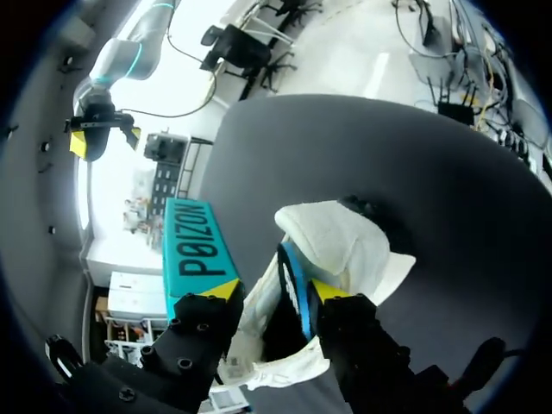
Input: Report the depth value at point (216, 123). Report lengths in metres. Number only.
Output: 2.524
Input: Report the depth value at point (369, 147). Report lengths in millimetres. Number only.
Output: 175
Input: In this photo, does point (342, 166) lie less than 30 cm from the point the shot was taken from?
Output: yes
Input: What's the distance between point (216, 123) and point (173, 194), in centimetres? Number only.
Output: 128.4
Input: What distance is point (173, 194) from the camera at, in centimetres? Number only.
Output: 244.6
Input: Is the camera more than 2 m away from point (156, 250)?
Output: yes
